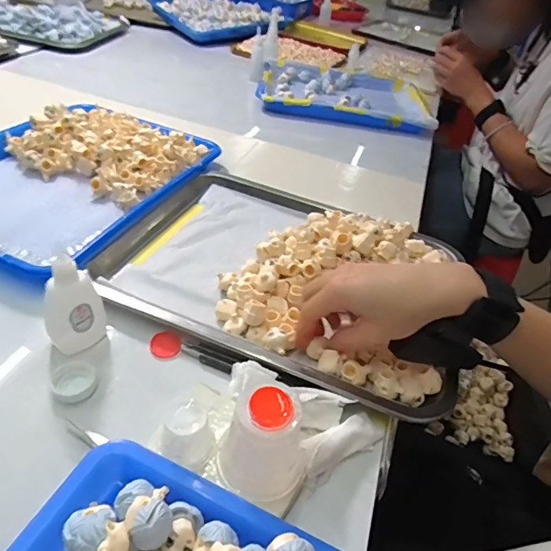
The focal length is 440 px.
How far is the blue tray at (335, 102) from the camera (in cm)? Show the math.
Endpoints: (255, 91), (434, 117)
Physical span ≈ 36.7 cm
Span in pixels = √((434 − 255)² + (117 − 91)²) = 181 px
Depth = focal length × physical span ÷ span in pixels = 440 × 36.7 ÷ 181 = 89.2 cm
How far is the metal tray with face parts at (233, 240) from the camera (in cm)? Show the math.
Endpoints: (91, 260), (454, 404)
Physical span ≈ 40.0 cm
Span in pixels = √((454 − 91)² + (404 − 260)²) = 391 px
Depth = focal length × physical span ÷ span in pixels = 440 × 40.0 ÷ 391 = 45.0 cm
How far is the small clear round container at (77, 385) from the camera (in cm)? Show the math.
Endpoints: (51, 382), (98, 382)
Physical span ≈ 3.5 cm
Span in pixels = 98 − 51 = 47 px
Depth = focal length × physical span ÷ span in pixels = 440 × 3.5 ÷ 47 = 32.8 cm
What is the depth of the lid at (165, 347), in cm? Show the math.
Endpoints: (149, 345), (181, 345)
Physical span ≈ 2.7 cm
Span in pixels = 181 − 149 = 32 px
Depth = focal length × physical span ÷ span in pixels = 440 × 2.7 ÷ 32 = 37.1 cm
